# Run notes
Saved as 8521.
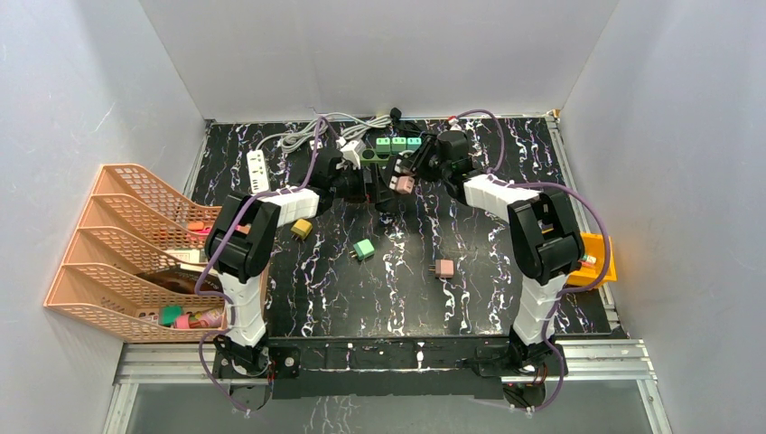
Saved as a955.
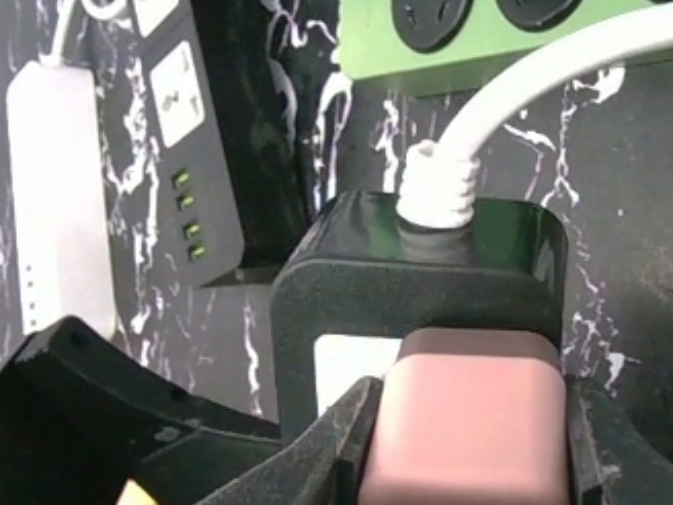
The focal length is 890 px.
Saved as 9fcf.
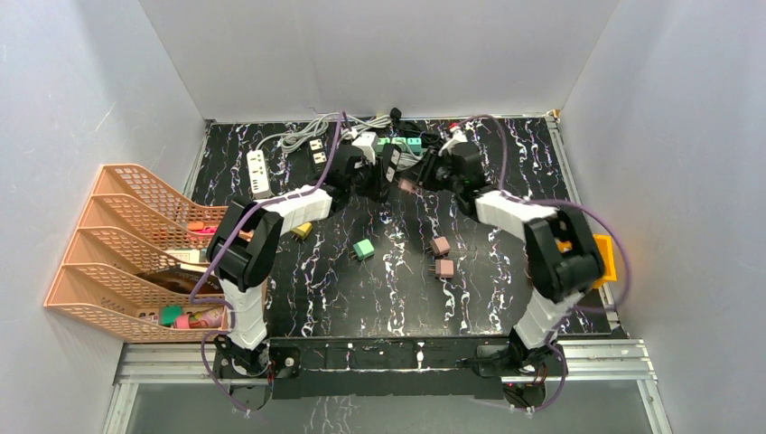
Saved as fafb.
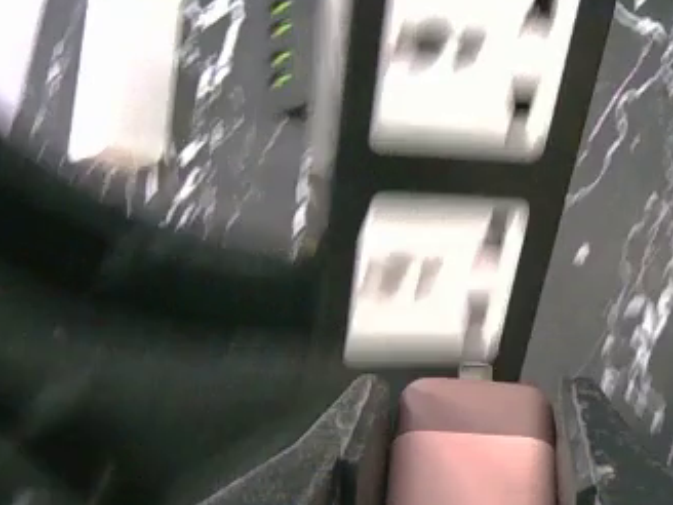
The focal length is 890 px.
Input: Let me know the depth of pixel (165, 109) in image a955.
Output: Along the camera's viewing axis, pixel (165, 109) in image a955 is 396 mm out.
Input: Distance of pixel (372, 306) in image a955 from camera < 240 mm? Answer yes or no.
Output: yes
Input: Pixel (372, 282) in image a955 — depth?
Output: Pixel (372, 282) in image a955 lies at roughly 148 mm from the camera.
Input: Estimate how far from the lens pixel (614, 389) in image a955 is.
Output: Pixel (614, 389) in image a955 lies at roughly 248 mm from the camera.
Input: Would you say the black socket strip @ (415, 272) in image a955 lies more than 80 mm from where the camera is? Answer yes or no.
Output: yes
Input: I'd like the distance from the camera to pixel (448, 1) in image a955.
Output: The distance between the lens and pixel (448, 1) in image a955 is 269 mm.
